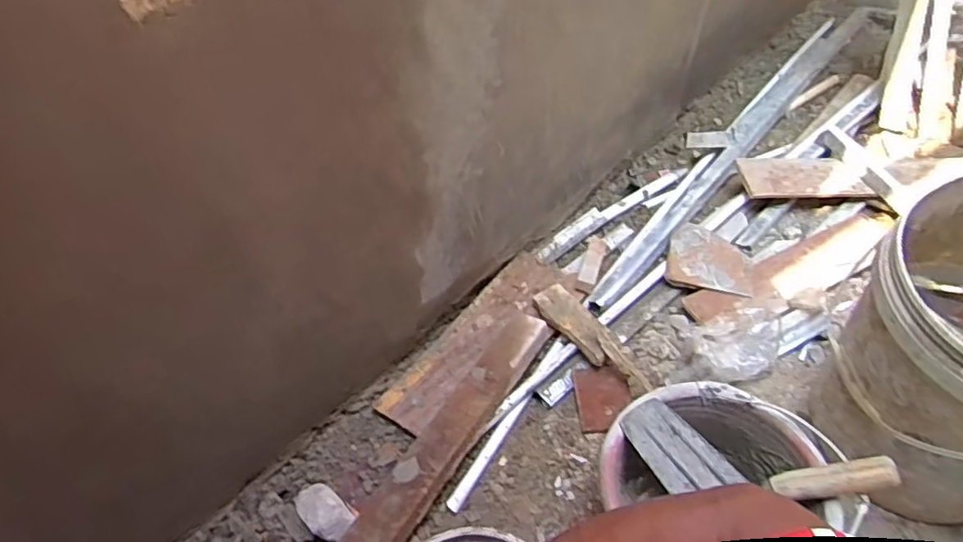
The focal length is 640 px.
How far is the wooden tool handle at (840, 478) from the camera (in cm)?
68.2
